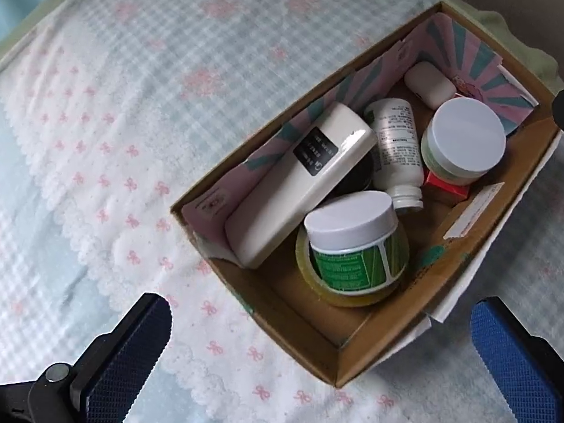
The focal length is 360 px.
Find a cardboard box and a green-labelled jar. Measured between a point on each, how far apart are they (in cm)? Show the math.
Cardboard box: pixel (487, 227), depth ≈ 24.5 cm
Green-labelled jar: pixel (354, 244), depth ≈ 24.2 cm
Offset in the image plane ≈ 10.1 cm
Depth offset = 24.5 − 24.2 = 0.3 cm
Total distance = √(offset in the image plane² + depth offset²) = √(10.1² + 0.3²) = 10.1 cm
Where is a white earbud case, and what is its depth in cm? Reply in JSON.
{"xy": [429, 84], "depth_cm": 36.7}
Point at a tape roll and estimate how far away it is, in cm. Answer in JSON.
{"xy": [352, 301], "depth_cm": 28.1}
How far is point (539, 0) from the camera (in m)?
0.478
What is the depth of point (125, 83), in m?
0.379
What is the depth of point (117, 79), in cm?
38.1
